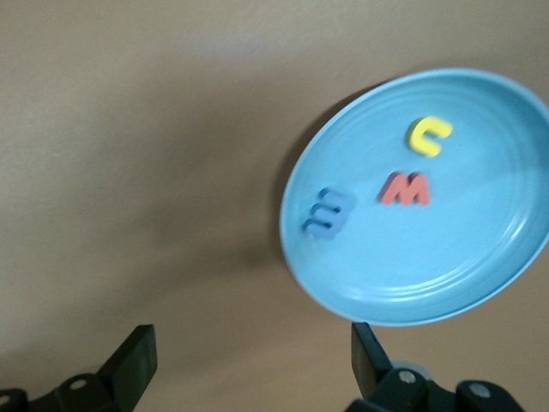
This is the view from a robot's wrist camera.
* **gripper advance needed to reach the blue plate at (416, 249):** 104 mm
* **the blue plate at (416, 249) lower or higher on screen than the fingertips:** higher
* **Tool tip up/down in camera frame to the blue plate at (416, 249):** up
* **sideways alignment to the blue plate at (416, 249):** 125 mm right
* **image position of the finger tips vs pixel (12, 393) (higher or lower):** higher
